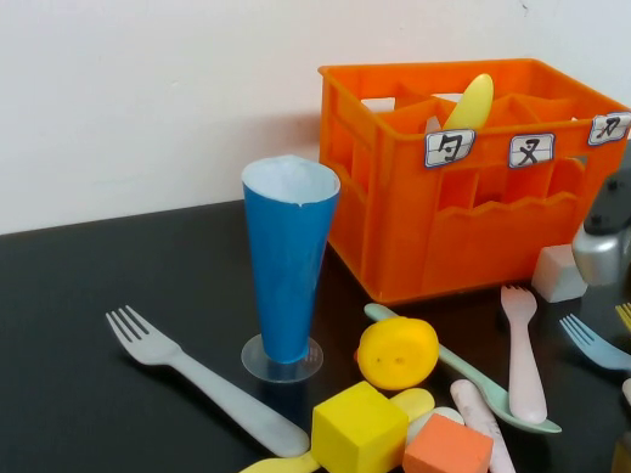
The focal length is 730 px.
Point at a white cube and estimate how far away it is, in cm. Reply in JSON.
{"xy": [556, 280], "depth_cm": 55.0}
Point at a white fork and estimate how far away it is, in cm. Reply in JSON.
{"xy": [151, 349], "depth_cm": 45.3}
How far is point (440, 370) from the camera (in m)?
0.477
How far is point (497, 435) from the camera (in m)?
0.425
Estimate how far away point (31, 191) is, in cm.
54.7
